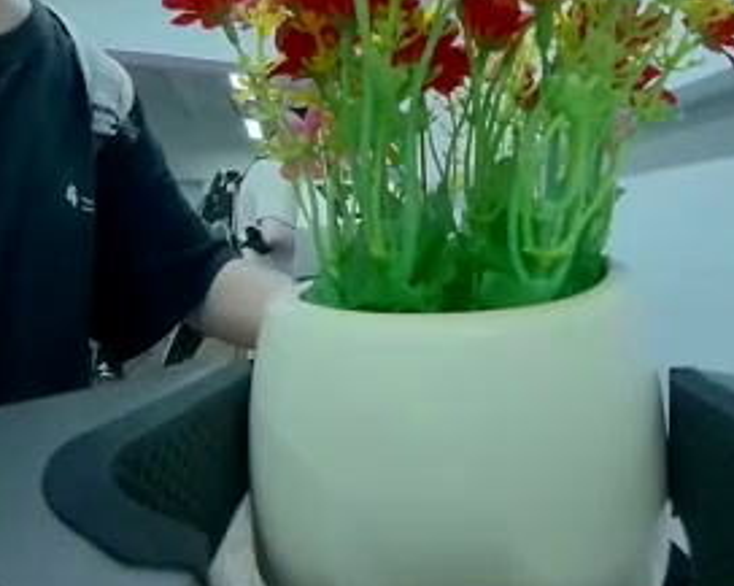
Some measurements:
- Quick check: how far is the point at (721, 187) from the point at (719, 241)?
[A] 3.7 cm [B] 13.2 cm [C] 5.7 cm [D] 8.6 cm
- [B]
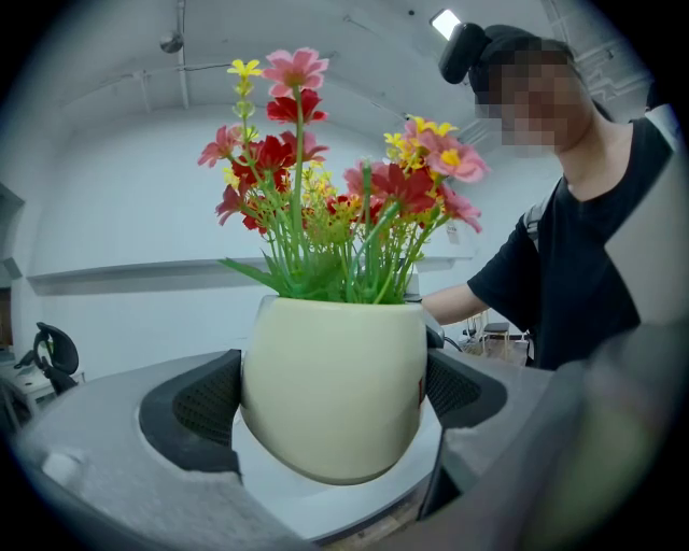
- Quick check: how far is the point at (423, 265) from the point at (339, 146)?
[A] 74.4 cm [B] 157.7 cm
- [B]
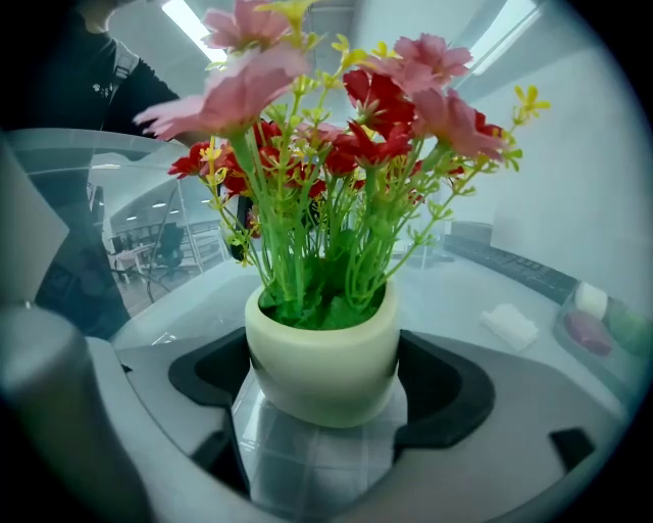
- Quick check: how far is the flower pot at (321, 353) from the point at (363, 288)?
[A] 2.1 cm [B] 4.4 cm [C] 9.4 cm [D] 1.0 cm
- [B]
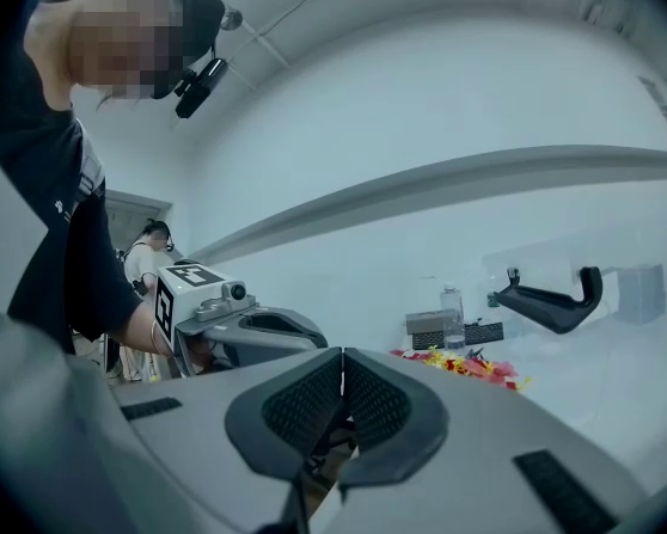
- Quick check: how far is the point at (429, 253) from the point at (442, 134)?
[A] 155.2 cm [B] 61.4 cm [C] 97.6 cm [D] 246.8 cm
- [B]
